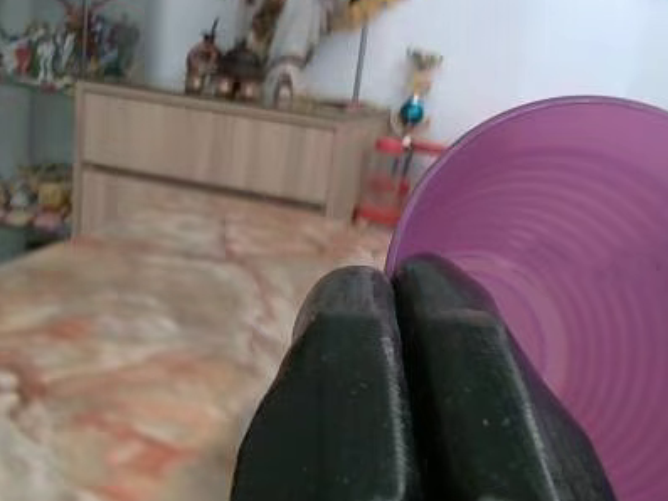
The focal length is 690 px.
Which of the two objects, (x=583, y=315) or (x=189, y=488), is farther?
(x=189, y=488)

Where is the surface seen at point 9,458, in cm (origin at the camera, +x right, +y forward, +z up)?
(-20.5, 43.2, -13.1)

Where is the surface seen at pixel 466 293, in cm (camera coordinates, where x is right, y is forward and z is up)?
(1.6, 8.4, -0.5)

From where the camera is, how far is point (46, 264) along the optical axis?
2.580ft

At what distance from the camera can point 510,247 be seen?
159 mm

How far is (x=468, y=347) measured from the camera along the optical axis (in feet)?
0.228

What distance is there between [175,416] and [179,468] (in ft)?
0.208

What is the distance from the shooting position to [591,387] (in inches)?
6.03

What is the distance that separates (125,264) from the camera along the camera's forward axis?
32.52 inches

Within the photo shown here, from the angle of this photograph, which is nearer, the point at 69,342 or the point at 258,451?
the point at 258,451

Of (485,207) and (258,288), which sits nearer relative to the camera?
(485,207)

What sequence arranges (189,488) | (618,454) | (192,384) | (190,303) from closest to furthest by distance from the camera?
(618,454), (189,488), (192,384), (190,303)

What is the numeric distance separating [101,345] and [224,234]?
16.81 inches

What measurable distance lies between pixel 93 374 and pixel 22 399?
6.2 cm

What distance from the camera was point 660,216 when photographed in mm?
138

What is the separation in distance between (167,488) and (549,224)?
350 mm

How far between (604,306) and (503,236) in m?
0.027

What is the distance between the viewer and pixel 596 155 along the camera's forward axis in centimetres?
13.6

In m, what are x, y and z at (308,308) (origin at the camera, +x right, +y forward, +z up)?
(-0.003, 0.085, -0.007)

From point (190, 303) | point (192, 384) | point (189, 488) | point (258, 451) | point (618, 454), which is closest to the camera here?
point (258, 451)

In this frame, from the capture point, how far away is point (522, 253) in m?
0.159

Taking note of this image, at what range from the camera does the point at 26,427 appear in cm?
46.5

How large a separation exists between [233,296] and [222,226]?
314 mm
